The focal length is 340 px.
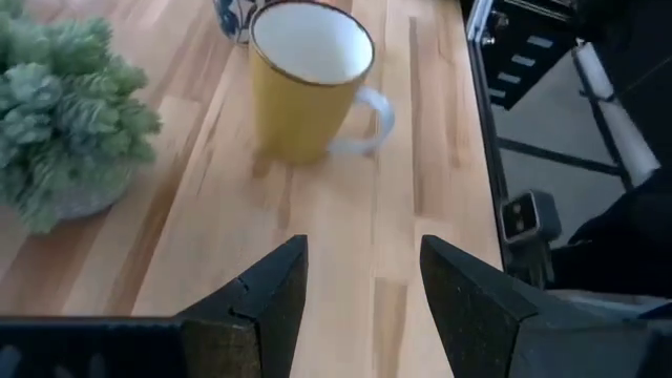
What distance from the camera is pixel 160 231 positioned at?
0.27 meters

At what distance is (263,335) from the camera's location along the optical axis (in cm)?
5.9

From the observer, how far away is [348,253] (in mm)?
304

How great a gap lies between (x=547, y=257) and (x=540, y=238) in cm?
1.8

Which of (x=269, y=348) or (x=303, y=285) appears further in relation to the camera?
(x=303, y=285)

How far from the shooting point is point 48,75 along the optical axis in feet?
0.55

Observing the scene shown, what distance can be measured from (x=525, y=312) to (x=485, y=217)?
325 mm

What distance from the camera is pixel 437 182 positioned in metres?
0.37

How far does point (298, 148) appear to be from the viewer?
1.016 ft

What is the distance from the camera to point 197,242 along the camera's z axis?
0.905 ft

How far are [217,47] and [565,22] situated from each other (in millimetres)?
589

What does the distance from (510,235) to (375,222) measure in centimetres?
13.5

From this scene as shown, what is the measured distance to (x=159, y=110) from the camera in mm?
326

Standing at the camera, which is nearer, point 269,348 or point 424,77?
point 269,348

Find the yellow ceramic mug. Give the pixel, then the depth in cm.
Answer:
(305,78), 23.4 cm

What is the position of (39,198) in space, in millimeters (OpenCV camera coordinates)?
(-168, 4, 190)

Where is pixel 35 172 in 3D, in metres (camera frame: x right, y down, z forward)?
(-0.164, -0.010, 0.183)

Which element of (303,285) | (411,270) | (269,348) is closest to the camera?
(269,348)
